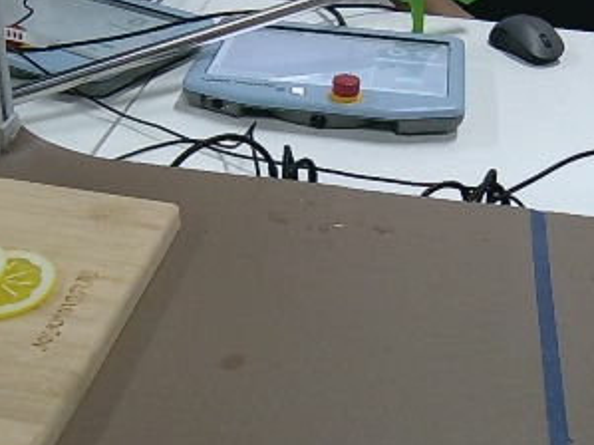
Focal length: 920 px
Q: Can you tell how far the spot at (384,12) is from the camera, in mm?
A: 1211 millimetres.
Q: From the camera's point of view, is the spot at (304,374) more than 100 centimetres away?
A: No.
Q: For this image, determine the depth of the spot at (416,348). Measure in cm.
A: 50.0 centimetres.
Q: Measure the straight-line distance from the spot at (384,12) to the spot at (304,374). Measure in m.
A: 0.821 metres.
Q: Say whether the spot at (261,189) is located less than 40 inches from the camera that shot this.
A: Yes.
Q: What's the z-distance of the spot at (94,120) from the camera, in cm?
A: 94.0 centimetres.
